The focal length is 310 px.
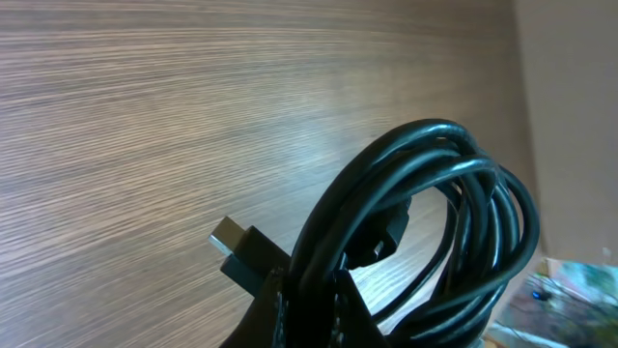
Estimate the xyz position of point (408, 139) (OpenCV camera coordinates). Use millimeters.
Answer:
(32, -11, 102)

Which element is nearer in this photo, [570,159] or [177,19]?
[177,19]

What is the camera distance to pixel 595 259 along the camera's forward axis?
70.0 cm

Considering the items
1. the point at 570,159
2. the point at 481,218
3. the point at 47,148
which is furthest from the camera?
the point at 570,159

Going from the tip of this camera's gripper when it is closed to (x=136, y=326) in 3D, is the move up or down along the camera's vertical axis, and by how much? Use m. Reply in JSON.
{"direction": "down", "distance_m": 0.085}

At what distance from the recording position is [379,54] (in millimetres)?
420

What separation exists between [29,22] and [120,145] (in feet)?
0.315

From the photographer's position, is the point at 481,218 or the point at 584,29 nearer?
the point at 481,218

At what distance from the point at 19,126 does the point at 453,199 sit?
0.878ft

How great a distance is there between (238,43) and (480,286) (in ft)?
0.917

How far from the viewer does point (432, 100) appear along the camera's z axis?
489 millimetres

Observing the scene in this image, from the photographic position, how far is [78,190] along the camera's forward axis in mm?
224

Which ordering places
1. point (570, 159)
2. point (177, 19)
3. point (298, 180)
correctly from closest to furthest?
point (177, 19), point (298, 180), point (570, 159)

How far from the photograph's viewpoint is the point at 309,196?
34.6 cm

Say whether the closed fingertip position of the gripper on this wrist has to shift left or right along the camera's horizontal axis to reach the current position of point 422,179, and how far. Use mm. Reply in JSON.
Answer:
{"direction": "right", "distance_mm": 37}

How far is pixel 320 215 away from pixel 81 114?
222 mm

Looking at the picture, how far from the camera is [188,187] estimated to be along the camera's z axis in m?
0.270

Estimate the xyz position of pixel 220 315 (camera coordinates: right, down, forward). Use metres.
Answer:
(-0.081, 0.128, 0.284)

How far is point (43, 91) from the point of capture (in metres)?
0.214

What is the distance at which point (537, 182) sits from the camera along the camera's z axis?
2.453 feet

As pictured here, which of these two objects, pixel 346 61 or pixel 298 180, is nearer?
pixel 298 180

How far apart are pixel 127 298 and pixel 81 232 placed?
0.061 meters

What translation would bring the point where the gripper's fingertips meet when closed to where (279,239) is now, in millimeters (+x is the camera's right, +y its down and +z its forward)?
(-30, 32, 228)

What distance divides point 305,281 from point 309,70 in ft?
0.987

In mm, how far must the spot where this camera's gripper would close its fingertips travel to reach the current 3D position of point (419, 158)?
53

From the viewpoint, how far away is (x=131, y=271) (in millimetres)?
243

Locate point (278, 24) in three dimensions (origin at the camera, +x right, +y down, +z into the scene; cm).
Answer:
(-3.3, -15.7, 32.6)
